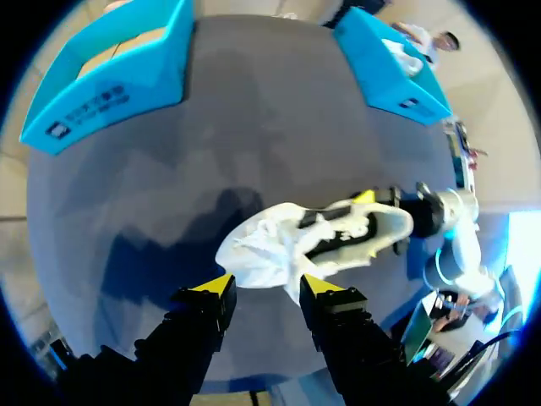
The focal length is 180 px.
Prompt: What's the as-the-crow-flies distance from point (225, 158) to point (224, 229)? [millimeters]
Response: approx 108 mm

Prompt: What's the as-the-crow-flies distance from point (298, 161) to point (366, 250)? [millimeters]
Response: approx 181 mm

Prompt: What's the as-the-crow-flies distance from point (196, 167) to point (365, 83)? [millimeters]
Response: approx 431 mm

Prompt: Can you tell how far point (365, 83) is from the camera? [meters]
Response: Roughly 0.315 m from the viewpoint.

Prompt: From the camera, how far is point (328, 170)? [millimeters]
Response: The camera is 305 mm from point (328, 170).

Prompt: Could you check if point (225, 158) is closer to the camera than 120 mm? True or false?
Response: False

